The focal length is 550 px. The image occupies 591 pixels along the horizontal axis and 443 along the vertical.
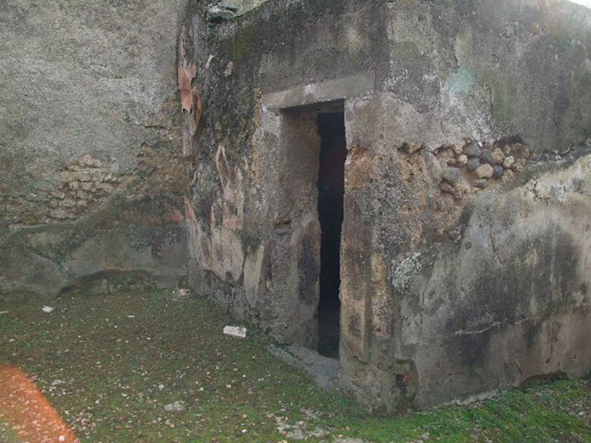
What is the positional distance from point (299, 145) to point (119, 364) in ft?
5.32

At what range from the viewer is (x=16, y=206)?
4.11 metres

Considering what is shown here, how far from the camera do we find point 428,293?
253cm

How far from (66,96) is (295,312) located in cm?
244

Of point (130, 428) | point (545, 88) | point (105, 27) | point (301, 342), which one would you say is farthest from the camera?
point (105, 27)

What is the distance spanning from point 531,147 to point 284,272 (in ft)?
5.02

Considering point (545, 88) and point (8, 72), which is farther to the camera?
point (8, 72)

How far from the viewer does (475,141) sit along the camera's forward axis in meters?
2.57

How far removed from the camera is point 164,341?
3.43 metres

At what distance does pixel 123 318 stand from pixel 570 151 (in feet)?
9.92

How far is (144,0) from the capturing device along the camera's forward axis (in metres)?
4.39

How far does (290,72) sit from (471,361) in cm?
178

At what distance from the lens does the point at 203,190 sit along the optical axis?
4227 millimetres

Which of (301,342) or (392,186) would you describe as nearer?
(392,186)

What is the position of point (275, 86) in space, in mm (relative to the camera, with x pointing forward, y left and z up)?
(3133, 114, 769)

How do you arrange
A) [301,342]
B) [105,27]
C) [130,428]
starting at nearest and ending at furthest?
[130,428], [301,342], [105,27]

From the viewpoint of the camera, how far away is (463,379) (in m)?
2.69

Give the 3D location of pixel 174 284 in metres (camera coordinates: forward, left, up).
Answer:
(4.59, 1.01, -0.53)

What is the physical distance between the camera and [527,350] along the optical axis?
9.60 ft

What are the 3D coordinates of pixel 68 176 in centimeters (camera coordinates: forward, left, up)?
(423, 175, 34)

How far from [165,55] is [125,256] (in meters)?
1.68

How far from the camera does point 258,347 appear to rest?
11.0 feet

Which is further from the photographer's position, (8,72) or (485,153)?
(8,72)
